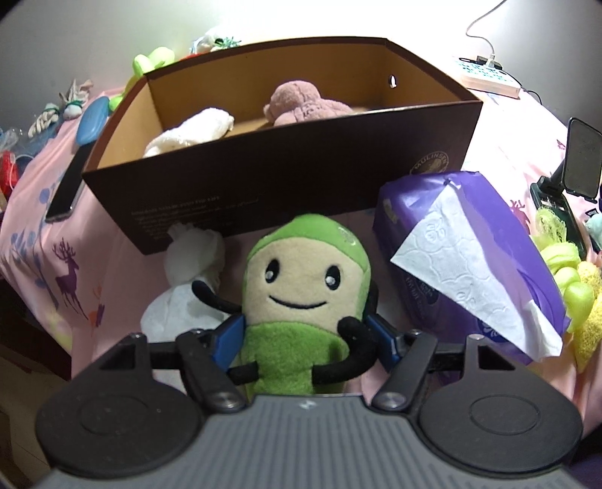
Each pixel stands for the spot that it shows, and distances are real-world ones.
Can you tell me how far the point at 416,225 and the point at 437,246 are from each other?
0.022 m

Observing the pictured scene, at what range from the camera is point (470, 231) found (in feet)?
0.517

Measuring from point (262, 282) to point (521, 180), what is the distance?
1.124 feet

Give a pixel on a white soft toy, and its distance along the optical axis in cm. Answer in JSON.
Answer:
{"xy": [192, 131], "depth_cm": 25.4}

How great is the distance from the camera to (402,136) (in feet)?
0.600

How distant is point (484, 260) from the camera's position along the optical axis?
0.146m

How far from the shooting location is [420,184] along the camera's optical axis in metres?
0.186

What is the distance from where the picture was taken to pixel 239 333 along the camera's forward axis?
4.90 inches

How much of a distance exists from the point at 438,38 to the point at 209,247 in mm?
738

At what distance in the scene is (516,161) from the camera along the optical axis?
0.981ft

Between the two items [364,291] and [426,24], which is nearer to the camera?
[364,291]

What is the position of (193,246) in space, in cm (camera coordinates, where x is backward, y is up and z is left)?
(-19.2, 0.3, 8.5)

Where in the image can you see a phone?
(67, 188)

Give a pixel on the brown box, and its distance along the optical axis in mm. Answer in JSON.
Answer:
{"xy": [286, 176], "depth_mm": 193}

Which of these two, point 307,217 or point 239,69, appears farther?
point 239,69

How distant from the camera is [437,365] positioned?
88 millimetres

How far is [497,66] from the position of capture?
461mm

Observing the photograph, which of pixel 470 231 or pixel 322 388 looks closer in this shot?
pixel 322 388

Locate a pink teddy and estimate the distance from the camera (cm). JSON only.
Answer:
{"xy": [304, 103], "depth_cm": 29.0}

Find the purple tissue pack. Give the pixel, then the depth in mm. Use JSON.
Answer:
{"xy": [470, 248], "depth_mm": 151}

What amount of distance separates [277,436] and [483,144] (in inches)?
16.31

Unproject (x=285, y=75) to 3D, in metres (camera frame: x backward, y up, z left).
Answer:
(-0.311, 0.227, 0.033)
